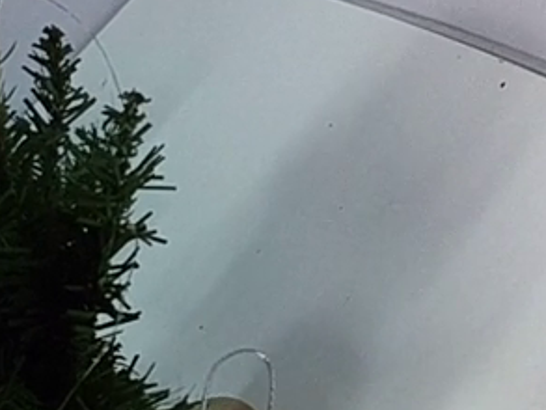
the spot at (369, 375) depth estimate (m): 0.398
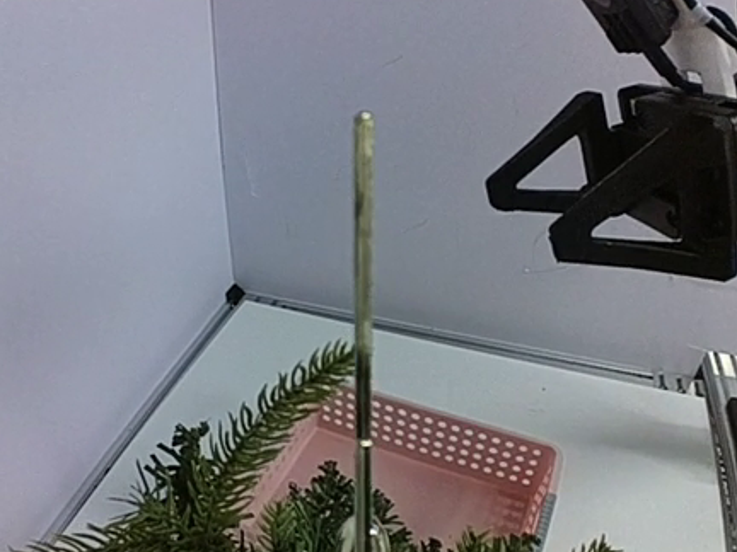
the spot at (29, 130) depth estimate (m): 0.458
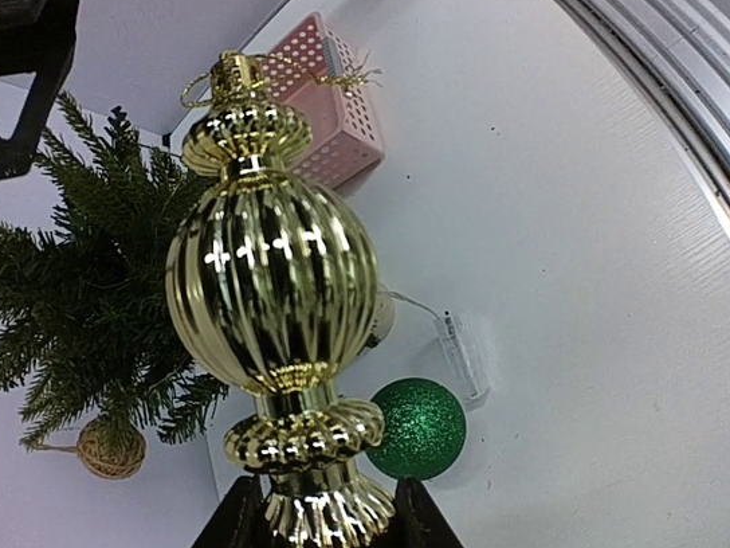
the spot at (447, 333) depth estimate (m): 0.426
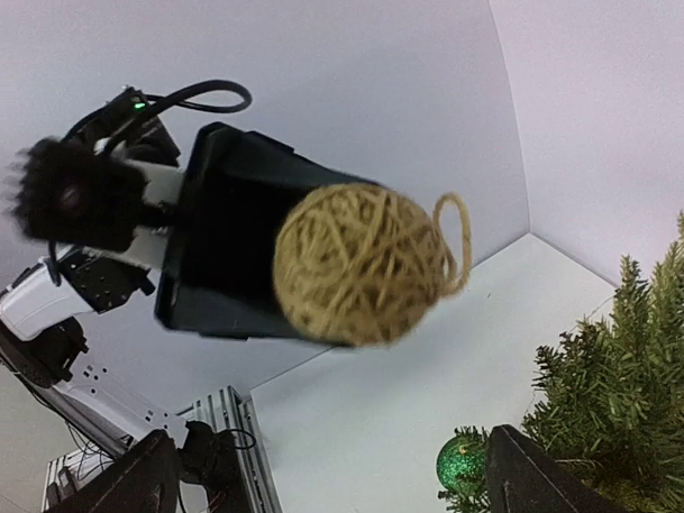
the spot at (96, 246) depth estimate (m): 0.122
